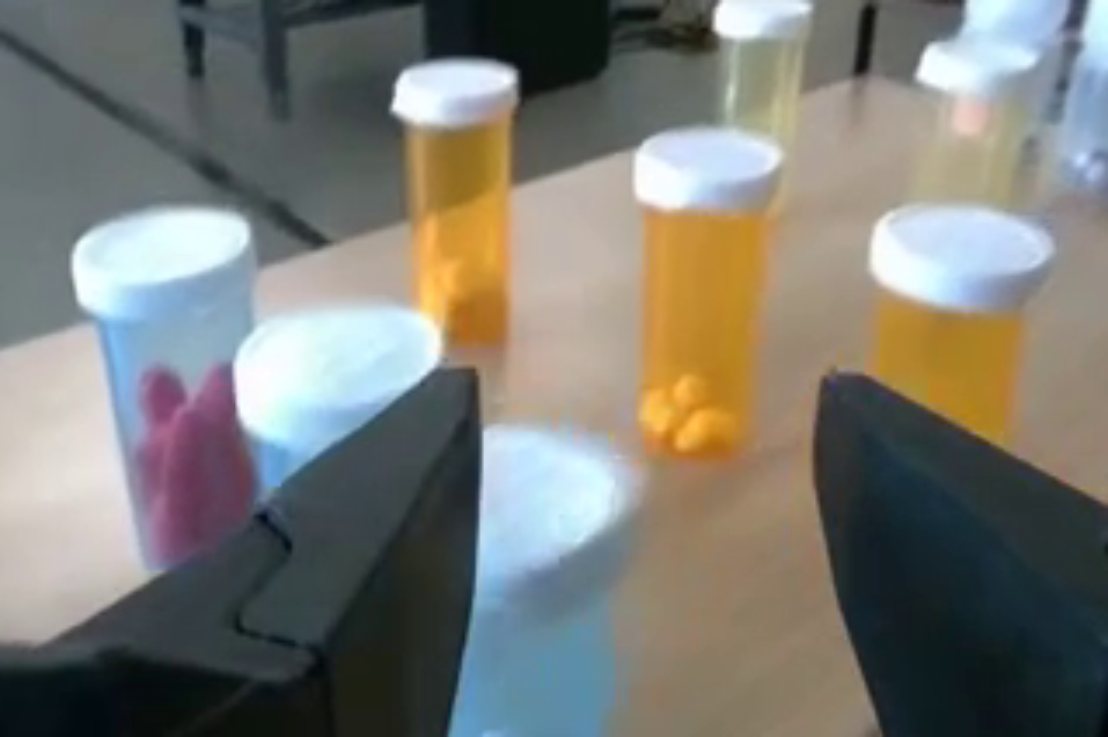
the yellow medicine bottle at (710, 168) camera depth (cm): 20.6
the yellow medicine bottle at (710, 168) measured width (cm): 2.2
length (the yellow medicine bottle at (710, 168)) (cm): 6.5
